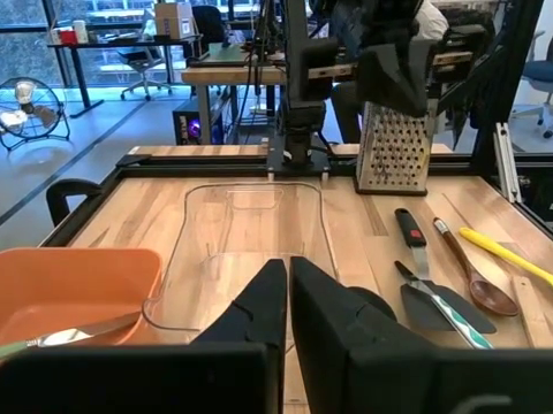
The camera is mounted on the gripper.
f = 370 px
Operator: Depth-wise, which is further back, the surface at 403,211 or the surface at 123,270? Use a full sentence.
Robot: Of the two, the surface at 403,211 and the surface at 123,270, the farther is the surface at 403,211.
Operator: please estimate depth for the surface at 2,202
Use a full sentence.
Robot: The surface at 2,202 has a depth from the camera of 249.4 cm.
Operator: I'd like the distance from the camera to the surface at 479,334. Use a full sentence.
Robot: Seen from the camera, the surface at 479,334 lies at a depth of 33.5 cm.
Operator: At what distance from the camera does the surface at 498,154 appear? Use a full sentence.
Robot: Looking through the camera, the surface at 498,154 is about 69.8 cm away.
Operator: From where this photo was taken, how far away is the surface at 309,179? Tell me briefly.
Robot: The surface at 309,179 sits 74.5 cm from the camera.
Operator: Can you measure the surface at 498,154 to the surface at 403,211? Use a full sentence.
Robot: As the crow flies, the surface at 498,154 to the surface at 403,211 is 23.9 cm.
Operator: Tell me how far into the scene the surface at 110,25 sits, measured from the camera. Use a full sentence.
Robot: The surface at 110,25 appears at a camera distance of 417.0 cm.
